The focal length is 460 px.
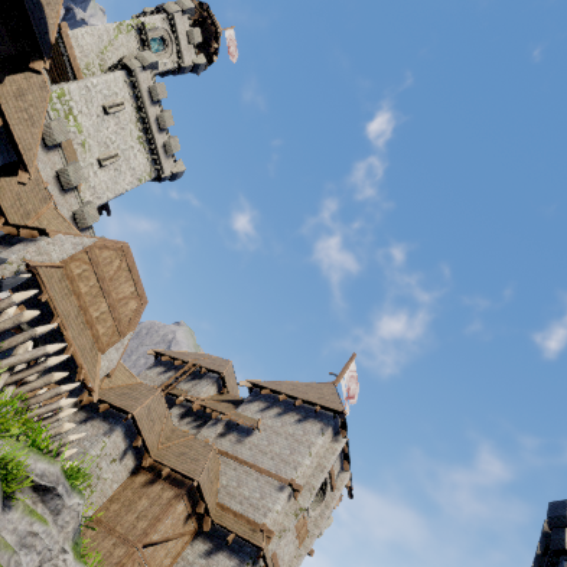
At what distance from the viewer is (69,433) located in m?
20.2

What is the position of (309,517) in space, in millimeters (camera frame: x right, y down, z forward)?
(1379, 13239, 25539)

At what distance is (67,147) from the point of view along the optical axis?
3656 cm

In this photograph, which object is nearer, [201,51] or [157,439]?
[157,439]

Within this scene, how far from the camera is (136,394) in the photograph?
23.0 metres

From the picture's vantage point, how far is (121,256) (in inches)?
752

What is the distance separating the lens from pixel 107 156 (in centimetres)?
4061

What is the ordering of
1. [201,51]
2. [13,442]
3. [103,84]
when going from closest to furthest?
1. [13,442]
2. [103,84]
3. [201,51]

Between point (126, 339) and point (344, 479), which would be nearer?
point (126, 339)

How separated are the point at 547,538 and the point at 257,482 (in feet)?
65.6

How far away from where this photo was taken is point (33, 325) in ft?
53.2

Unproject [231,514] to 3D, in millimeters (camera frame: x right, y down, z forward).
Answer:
(-2655, 11597, 22328)

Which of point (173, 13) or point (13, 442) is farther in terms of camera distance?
point (173, 13)

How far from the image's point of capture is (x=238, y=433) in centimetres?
2692

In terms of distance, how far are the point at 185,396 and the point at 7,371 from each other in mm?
20406

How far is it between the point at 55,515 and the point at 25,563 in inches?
38.5

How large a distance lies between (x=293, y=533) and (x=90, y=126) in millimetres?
35059

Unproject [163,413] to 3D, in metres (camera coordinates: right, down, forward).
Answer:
(-6.61, 7.16, 24.40)

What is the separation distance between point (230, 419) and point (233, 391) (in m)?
6.14

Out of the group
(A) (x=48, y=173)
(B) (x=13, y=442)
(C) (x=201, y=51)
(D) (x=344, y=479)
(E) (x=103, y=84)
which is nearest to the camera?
(B) (x=13, y=442)

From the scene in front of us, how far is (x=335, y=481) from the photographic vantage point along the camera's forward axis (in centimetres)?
2835

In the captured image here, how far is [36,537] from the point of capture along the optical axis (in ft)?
27.4

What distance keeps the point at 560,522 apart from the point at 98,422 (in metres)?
27.7
